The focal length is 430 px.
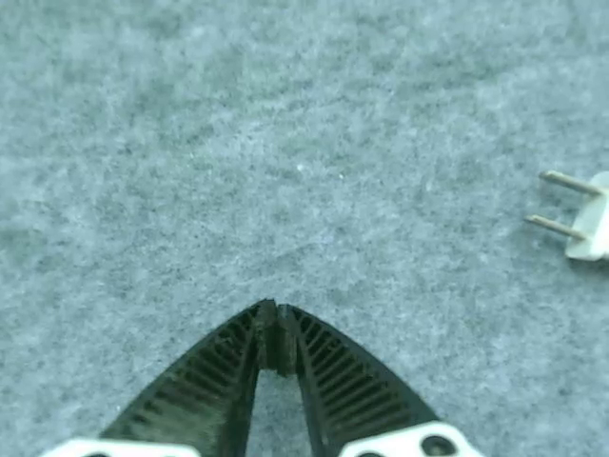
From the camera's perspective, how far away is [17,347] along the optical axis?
13.3cm

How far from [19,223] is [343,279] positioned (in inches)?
3.96

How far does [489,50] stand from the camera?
12.2 centimetres

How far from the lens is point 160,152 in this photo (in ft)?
0.421

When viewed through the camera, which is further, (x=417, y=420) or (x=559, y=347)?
(x=559, y=347)

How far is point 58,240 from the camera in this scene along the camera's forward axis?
0.131 m

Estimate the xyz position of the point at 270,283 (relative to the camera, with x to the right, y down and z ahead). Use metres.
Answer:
(-0.013, 0.016, 0.127)

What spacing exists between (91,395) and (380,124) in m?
0.119

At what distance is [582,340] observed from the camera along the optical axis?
122 millimetres

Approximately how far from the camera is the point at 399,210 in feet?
0.407

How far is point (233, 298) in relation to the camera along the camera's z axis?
0.128 metres

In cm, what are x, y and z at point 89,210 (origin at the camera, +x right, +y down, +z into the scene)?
(-6.8, -0.5, 13.0)

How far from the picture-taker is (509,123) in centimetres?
12.2

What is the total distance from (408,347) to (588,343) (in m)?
0.050

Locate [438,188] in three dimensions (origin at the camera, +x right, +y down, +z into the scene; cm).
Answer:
(3.5, -1.1, 12.3)

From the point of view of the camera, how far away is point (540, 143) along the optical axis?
0.397ft

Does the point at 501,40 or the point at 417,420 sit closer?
the point at 417,420

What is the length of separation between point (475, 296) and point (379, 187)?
1.65 inches

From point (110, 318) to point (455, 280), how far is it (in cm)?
10.3

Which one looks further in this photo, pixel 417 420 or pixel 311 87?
pixel 311 87
